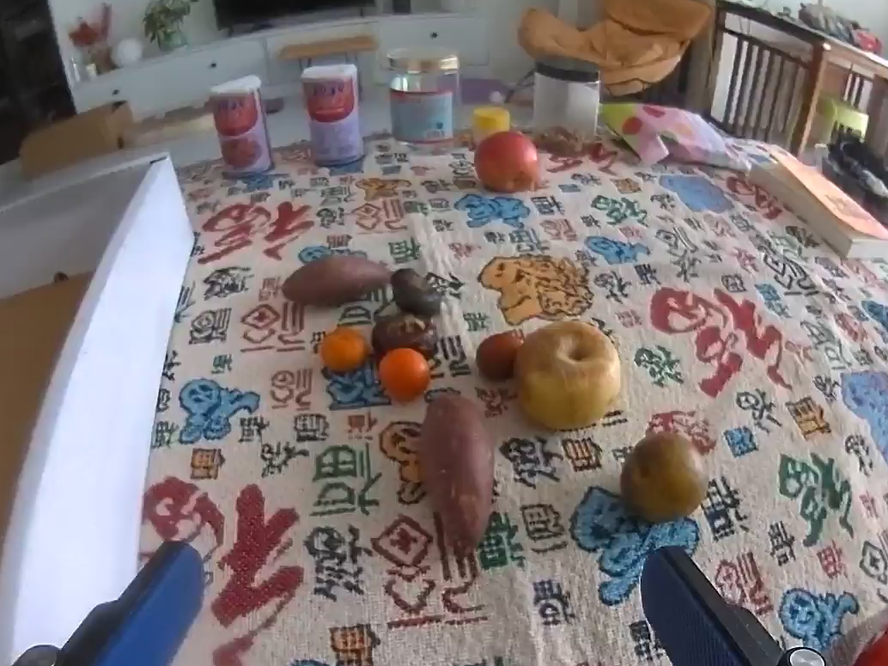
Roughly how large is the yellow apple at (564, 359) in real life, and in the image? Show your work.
Physical span ≈ 6.2 cm
Edges: (557, 322), (578, 427)
Span in the image = √((578 - 557)² + (427 - 322)²) = 107 px
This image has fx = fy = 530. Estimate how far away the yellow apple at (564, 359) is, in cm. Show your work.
Depth = focal length × physical span / span in the image = 530 × 6.2 / 107 = 30.7 cm
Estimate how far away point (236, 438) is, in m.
0.32
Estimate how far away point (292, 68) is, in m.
2.39
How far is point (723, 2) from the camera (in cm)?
160.6
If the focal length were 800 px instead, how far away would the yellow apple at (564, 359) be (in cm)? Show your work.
Depth = focal length × physical span / span in the image = 800 × 6.2 / 107 = 46.4 cm
